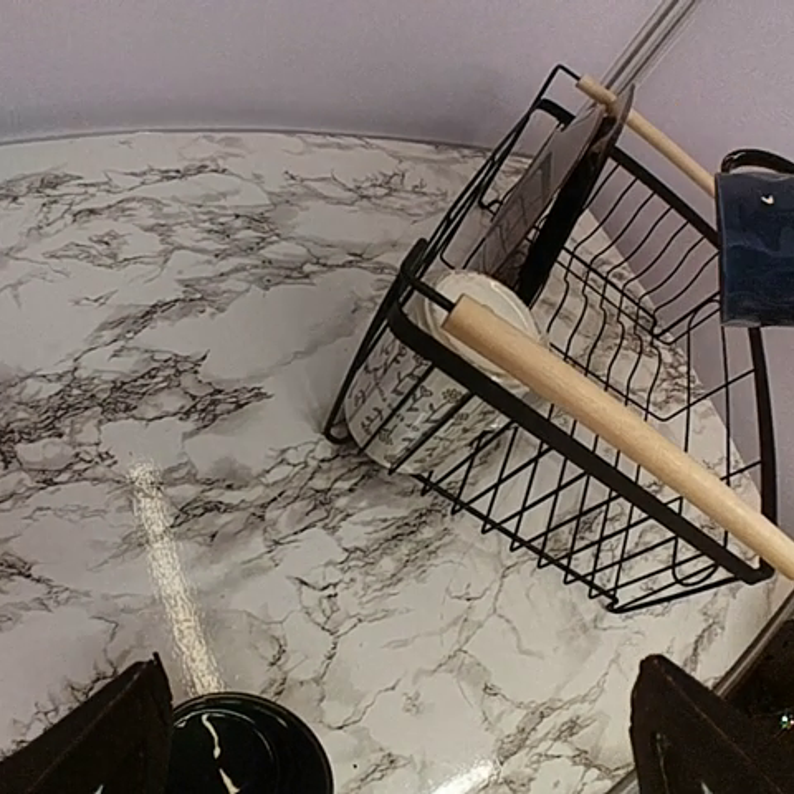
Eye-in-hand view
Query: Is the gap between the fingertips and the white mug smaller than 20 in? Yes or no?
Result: yes
